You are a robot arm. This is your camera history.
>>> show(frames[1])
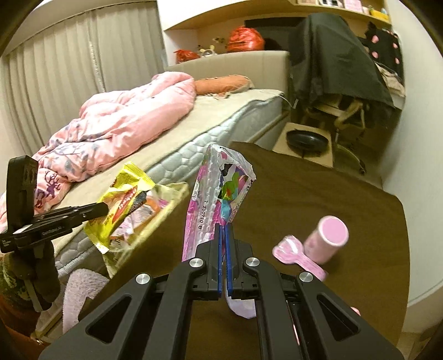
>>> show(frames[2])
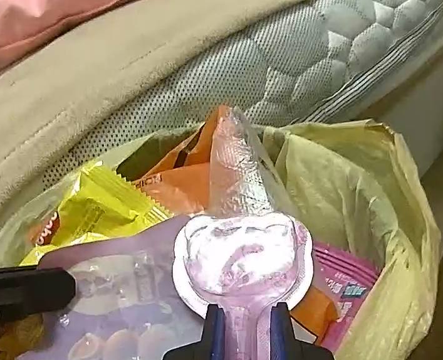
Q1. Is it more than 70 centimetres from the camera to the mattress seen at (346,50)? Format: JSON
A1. {"answer": false}

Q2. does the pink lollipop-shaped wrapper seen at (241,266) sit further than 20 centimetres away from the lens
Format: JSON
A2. {"answer": false}

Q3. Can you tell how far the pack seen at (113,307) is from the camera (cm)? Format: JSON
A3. {"answer_cm": 14.1}

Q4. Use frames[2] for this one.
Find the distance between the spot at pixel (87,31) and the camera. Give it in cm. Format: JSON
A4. {"answer_cm": 31.5}

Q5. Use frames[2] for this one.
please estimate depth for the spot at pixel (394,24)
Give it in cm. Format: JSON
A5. {"answer_cm": 32.8}

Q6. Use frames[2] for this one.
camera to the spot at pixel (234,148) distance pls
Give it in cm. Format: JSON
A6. {"answer_cm": 16.3}

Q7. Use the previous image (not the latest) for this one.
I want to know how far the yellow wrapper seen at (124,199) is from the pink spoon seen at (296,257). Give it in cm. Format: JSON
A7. {"answer_cm": 27.0}

